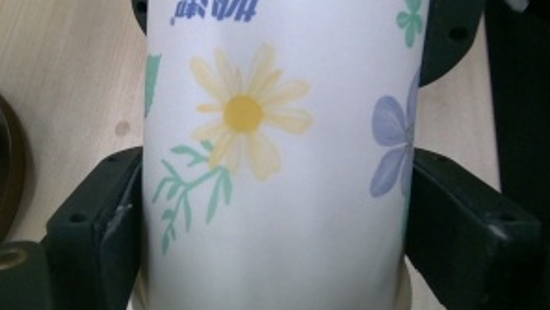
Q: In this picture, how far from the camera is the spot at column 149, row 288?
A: 6.9 cm
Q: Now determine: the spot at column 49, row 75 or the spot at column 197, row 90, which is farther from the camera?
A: The spot at column 49, row 75
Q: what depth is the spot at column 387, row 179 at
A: 6.3 cm
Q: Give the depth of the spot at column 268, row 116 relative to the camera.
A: 5.6 cm
